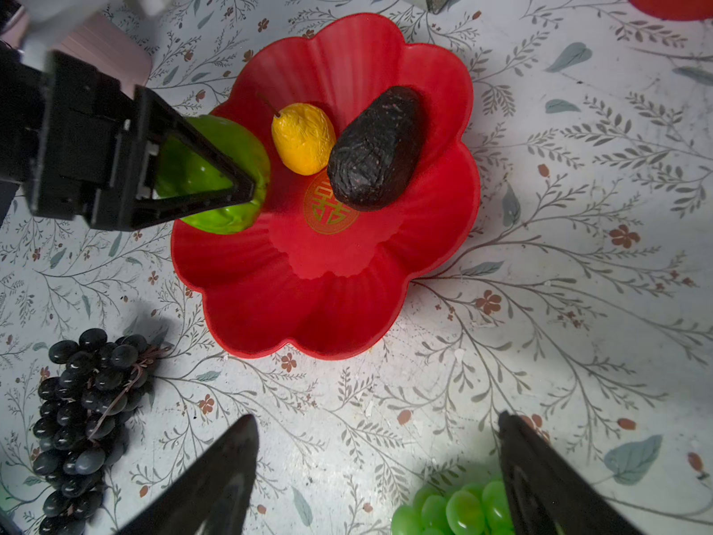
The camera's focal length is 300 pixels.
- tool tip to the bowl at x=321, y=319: 13 cm
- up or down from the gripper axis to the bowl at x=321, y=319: Down
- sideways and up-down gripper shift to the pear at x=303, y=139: Left: 6 cm; up: 6 cm
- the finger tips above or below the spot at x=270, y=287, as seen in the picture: Below
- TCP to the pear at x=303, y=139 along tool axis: 19 cm
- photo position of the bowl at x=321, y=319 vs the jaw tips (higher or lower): Higher
